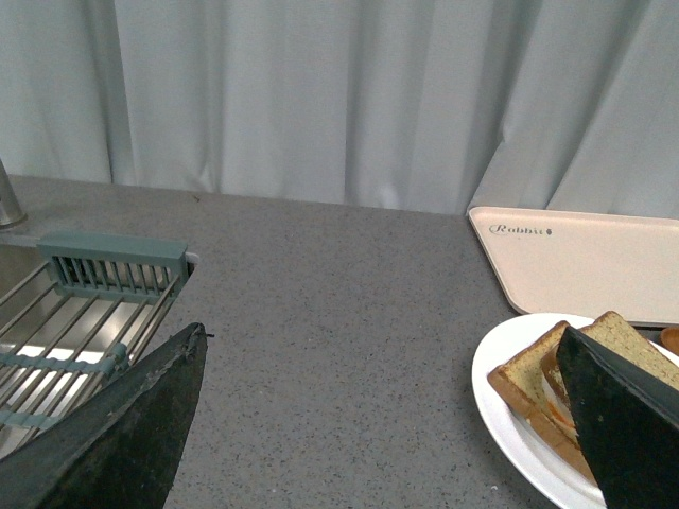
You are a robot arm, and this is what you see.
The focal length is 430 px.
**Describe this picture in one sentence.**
Two dark gripper fingers reach over a grey tabletop with a metal rack on the left, a plate of bread on the right, a flat board behind the plate, and a pale curtain at the back.

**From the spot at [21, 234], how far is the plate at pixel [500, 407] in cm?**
65.1 centimeters.

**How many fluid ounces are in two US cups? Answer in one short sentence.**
Two US cups hold 16 US fluid ounces.

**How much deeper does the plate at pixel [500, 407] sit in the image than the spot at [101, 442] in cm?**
29.1 centimeters.

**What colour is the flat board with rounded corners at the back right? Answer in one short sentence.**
The board is a pale pinkish beige.

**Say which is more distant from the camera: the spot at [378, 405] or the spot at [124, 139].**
The spot at [124, 139].

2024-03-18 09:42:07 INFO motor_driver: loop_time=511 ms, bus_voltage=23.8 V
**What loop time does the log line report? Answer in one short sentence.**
The log line reports a loop time of 511 ms.

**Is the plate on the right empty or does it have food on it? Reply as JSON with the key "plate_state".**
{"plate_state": "has food on it"}

